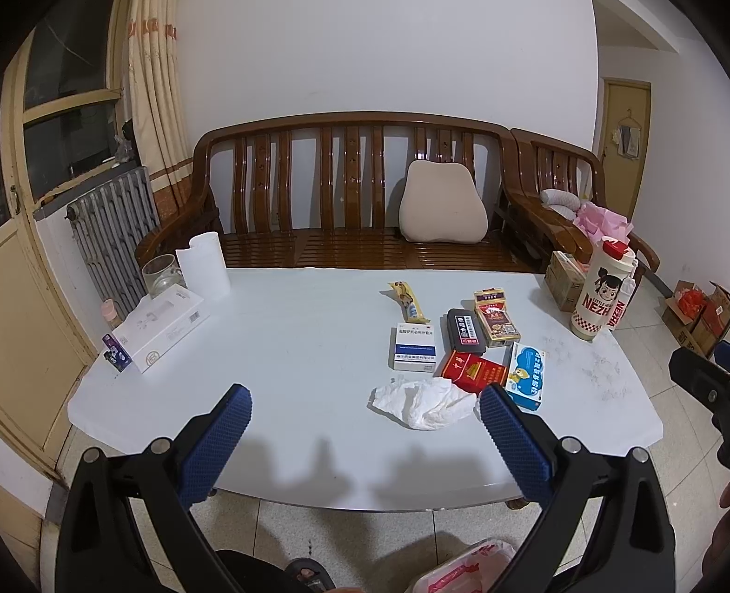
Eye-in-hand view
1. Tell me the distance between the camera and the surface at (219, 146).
About 1.245 m.
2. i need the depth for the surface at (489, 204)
About 1.414 m.
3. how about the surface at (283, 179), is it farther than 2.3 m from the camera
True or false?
False.
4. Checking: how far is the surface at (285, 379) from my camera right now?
About 0.389 m.
